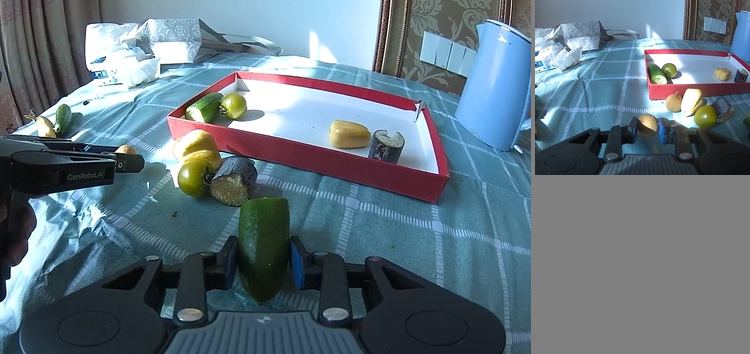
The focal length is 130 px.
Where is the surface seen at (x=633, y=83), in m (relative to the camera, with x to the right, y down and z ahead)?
(-0.020, -0.009, 0.273)

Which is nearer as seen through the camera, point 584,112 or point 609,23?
point 584,112

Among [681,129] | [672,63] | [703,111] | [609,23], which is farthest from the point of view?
[609,23]

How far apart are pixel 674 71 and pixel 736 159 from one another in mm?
234

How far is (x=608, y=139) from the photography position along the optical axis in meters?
0.08

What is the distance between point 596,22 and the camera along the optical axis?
0.41m

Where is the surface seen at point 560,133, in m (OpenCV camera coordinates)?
(-0.133, 0.073, 0.162)

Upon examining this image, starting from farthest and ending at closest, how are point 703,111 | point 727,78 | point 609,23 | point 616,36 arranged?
point 609,23, point 616,36, point 727,78, point 703,111

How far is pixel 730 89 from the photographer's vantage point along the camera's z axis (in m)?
0.22

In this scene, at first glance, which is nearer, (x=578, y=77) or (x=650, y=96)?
(x=650, y=96)

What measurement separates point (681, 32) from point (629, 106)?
0.66 meters

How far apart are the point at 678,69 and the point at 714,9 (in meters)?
0.60

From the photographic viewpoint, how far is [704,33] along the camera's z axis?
0.65 m

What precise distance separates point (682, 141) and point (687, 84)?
0.474 feet

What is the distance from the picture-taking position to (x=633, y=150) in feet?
0.47

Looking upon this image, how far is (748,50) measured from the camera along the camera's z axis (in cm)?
39.9

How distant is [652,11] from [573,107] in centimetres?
68.2

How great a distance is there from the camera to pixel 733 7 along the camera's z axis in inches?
21.03

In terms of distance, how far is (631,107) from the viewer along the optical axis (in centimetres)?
21.1

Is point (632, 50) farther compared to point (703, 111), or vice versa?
point (632, 50)

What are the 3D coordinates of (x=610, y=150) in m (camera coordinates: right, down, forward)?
(-0.019, 0.037, 0.066)

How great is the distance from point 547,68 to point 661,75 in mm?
402

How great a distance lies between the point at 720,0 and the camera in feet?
1.72
